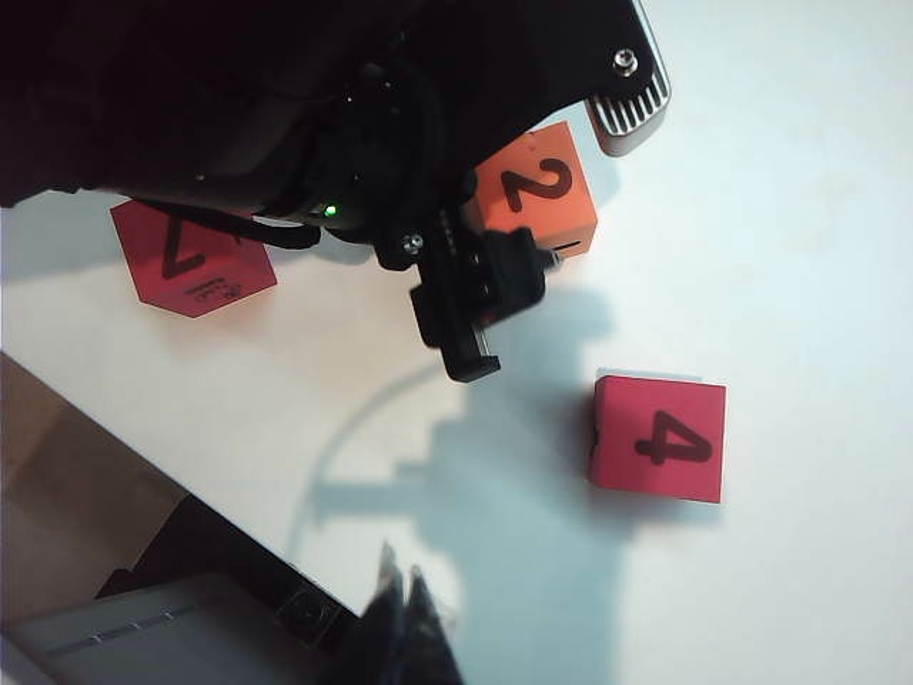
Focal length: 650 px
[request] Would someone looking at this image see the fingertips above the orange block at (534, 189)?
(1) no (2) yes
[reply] 1
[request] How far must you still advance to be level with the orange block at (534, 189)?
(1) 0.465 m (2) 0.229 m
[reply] 2
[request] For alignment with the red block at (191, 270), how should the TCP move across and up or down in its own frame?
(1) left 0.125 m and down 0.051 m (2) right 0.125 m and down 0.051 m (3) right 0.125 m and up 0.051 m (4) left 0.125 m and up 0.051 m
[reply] 1
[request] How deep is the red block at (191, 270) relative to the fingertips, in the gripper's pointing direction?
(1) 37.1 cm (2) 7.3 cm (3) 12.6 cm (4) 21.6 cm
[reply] 4
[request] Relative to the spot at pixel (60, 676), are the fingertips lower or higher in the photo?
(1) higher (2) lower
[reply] 1
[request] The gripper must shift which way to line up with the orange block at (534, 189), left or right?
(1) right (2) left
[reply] 1
